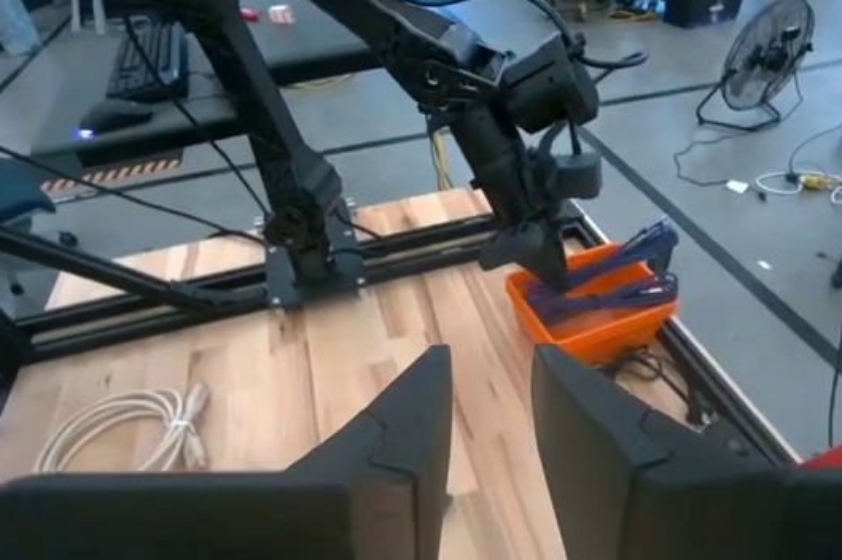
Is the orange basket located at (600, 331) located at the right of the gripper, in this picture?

Yes.

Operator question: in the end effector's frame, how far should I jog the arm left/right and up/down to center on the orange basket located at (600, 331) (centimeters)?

Right by 14.2cm, down by 17.6cm.

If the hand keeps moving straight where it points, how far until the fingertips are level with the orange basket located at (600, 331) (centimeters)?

Approx. 36.7cm.

